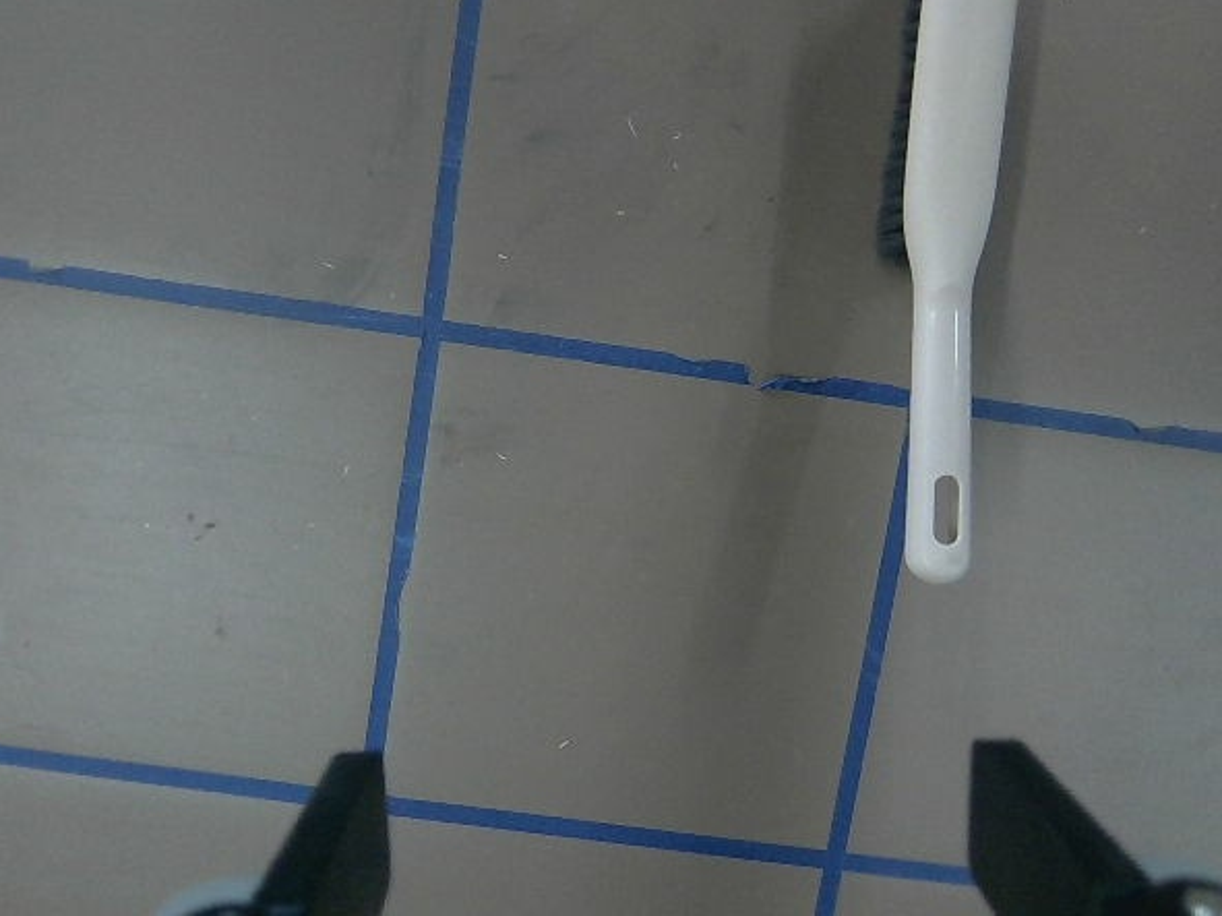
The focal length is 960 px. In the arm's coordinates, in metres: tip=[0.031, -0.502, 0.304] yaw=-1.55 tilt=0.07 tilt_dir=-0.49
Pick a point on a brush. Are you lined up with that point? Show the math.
Brush: at (941, 166)
Where the gripper would land: (608, 516)
Gap right in the picture ~ 0.138 m
Gap up in the picture ~ 0.151 m
Picture right, in the arm's axes = (cos(yaw), sin(yaw)) = (cos(-1.55), sin(-1.55)) = (0.021, -1.000)
Picture up, in the arm's axes = (-sin(yaw), cos(yaw)) = (1.000, 0.021)
Move = gap right * picture right + gap up * picture up = 0.138 * (0.021, -1.000) + 0.151 * (1.000, 0.021) = (0.154, -0.135) m
Goal = tip + move = (0.031, -0.502) + (0.154, -0.135) = (0.185, -0.637) m
Distance to move = sqrt(0.154**2 + (-0.135)**2) = 0.205 m
Lined up (within 0.02 m)? 0.205 >= 0.02, so no
